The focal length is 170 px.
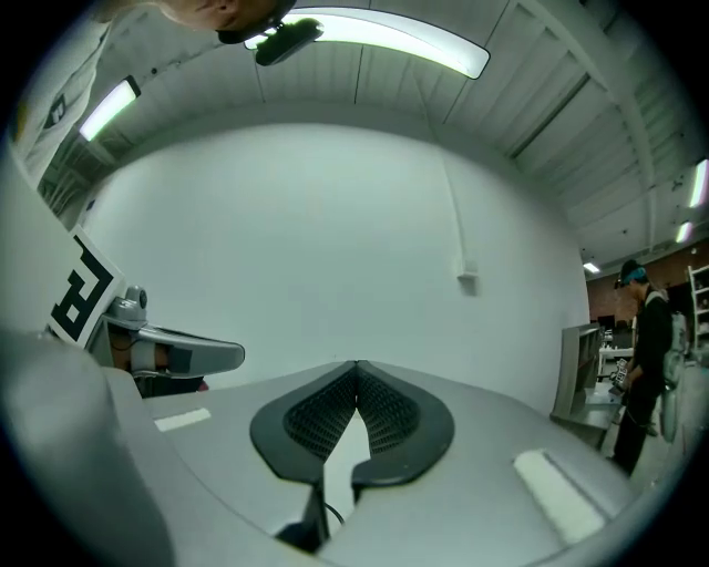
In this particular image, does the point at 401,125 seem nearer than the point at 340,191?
No

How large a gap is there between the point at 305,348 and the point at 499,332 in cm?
87.1

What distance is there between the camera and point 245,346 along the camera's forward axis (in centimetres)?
49.3

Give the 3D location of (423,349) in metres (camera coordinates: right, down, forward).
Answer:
(0.251, 0.269, 0.583)

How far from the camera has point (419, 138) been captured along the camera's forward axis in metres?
0.877

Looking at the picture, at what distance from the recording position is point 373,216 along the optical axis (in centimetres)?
68.1

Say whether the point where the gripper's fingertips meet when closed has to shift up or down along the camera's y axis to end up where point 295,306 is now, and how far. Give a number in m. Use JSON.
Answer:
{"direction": "down", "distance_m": 0.042}

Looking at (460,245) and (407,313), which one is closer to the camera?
(407,313)

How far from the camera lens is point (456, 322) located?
0.625m

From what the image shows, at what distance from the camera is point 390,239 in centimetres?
66.5

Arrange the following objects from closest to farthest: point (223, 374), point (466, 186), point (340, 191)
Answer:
point (223, 374) < point (340, 191) < point (466, 186)

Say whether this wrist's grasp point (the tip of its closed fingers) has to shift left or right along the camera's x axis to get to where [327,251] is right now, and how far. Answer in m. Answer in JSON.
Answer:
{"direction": "left", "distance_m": 0.108}

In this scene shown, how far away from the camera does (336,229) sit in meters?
0.643

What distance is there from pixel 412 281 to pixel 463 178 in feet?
2.591

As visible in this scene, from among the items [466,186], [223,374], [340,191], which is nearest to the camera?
[223,374]

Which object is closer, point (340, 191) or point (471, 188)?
point (340, 191)

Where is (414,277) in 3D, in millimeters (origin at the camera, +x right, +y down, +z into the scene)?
(227, -6, 643)

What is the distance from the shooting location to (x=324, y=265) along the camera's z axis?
60.3 centimetres

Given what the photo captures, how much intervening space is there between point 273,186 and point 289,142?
0.350m

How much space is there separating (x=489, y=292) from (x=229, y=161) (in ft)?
4.949

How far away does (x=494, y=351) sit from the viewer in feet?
2.034

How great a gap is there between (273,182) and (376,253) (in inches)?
22.81

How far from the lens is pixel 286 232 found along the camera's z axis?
0.612 meters

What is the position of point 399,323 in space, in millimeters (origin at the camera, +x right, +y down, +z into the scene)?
(153, 166, 593)

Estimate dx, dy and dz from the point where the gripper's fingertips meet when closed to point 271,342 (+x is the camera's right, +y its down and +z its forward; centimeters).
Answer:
(-28.6, 16.6, 40.6)

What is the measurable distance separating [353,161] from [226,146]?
79.7 centimetres

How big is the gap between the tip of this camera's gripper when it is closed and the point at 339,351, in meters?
0.480
